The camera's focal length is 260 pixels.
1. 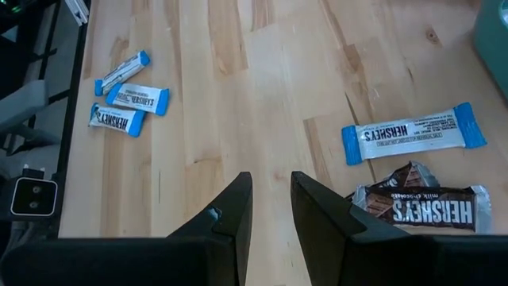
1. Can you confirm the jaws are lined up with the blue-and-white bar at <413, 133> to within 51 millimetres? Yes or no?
No
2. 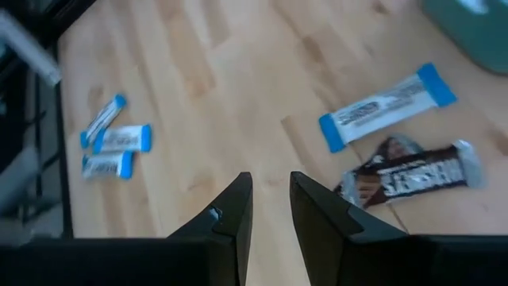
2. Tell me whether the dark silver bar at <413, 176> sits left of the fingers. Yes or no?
No
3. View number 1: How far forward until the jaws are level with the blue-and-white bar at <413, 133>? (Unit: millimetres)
91
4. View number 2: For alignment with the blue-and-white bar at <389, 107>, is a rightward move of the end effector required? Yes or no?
Yes
